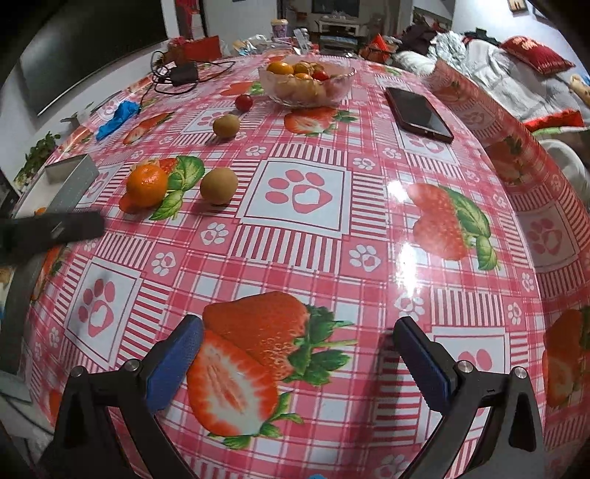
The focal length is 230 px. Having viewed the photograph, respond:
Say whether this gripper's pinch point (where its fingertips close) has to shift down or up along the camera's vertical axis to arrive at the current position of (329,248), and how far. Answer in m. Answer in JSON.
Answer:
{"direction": "up", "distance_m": 0.038}

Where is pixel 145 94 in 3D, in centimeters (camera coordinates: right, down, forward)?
(-37.5, -38.8, 36.4)

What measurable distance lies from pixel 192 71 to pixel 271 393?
57.3 cm

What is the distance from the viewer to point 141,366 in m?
0.061

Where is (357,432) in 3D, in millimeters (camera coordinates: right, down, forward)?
(29, 86, 81)

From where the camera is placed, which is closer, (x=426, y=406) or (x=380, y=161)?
(x=426, y=406)

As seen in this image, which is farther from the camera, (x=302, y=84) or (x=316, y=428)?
(x=302, y=84)

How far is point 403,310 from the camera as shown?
4.46 inches

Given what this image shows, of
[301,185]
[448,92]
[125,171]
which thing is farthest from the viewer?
[448,92]

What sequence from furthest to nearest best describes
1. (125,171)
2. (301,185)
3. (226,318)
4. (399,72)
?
1. (399,72)
2. (125,171)
3. (301,185)
4. (226,318)

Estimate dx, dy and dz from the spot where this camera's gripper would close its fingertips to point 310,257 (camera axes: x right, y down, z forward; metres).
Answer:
(0.006, -0.033, 0.001)

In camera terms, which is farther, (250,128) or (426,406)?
(250,128)

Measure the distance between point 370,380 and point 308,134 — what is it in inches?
8.20

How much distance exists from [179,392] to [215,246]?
89 mm

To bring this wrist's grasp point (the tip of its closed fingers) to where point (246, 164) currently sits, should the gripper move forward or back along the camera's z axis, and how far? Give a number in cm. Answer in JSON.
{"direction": "forward", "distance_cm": 4.6}

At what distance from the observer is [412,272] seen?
125 millimetres

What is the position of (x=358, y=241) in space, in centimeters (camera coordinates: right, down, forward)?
(3.7, -0.6, 13.6)

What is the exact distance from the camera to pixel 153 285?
12.0 centimetres

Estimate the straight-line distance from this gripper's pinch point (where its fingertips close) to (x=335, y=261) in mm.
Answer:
37

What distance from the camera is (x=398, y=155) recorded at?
18.7cm

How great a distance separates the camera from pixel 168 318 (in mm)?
110

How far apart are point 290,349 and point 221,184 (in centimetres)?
10.8

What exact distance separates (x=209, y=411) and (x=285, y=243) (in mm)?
103

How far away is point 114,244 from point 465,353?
0.255 metres

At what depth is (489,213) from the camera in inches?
5.97

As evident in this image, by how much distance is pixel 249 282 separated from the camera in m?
0.122

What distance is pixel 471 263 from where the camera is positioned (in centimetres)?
12.7
